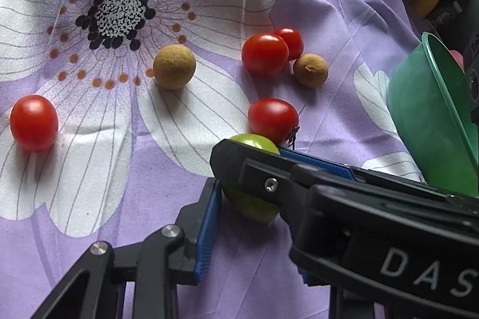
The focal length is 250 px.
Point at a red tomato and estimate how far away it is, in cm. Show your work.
Location: (265, 53)
Opposite edges: (241, 55), (288, 55)
Apparent size = 288 - 241 = 47 px
Real size ≈ 3.1 cm
Distance = focal length · real size / apparent size = 250 · 3.1 / 47 = 16.5 cm
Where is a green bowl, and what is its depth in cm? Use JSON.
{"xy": [429, 102], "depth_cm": 17.1}
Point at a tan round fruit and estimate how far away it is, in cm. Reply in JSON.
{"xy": [174, 62], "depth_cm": 12.2}
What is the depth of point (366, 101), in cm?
17.8
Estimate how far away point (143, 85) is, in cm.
13.1
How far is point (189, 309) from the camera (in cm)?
8.7
